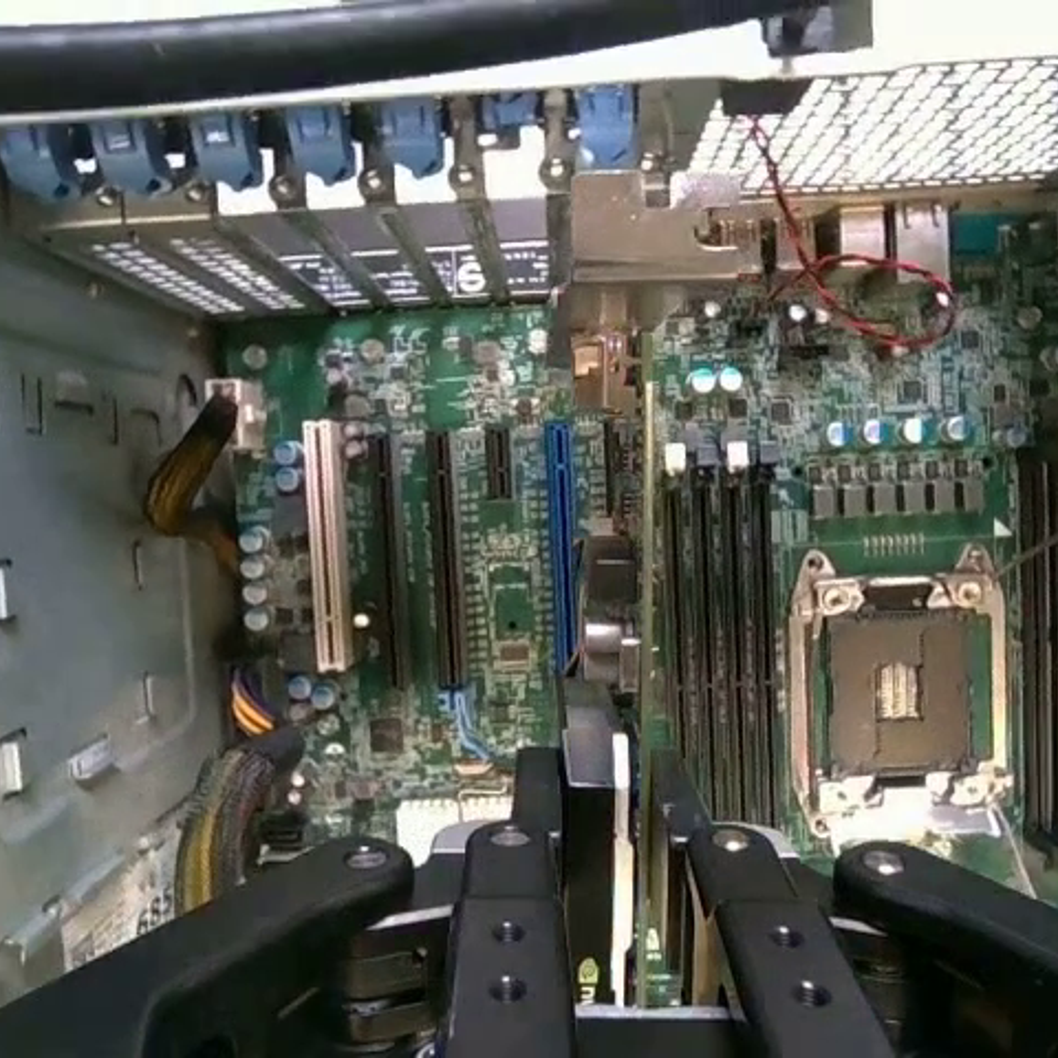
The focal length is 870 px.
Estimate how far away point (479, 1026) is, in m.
0.070
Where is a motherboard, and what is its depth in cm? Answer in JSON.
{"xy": [492, 422], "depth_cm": 30.7}
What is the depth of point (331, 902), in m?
0.092
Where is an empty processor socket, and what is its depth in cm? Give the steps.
Position in the image: (895, 693)
Opposite edges: (893, 576), (900, 825)
Size in the image = sqrt((900 - 893)^2 + (825 - 576)^2) = 249 px
Actual size: about 8.7 cm
Distance from the camera = focal length * actual size / size in the image = 870 * 8.7 / 249 = 30.4 cm
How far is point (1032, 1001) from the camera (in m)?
0.083
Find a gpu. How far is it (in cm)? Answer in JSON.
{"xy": [596, 761], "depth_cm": 13.6}
